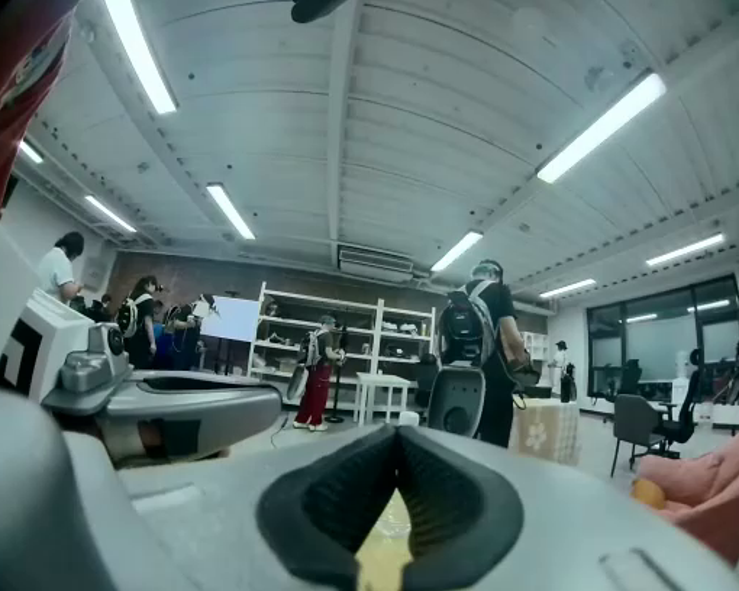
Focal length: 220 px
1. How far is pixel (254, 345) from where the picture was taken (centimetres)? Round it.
339 centimetres
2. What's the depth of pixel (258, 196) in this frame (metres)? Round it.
2.72 metres
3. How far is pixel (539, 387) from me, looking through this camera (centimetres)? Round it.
139 centimetres
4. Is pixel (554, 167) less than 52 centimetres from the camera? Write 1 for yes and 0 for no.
0
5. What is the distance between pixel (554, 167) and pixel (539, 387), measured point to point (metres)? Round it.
1.79 metres
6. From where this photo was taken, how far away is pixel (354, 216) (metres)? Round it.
3.01 metres
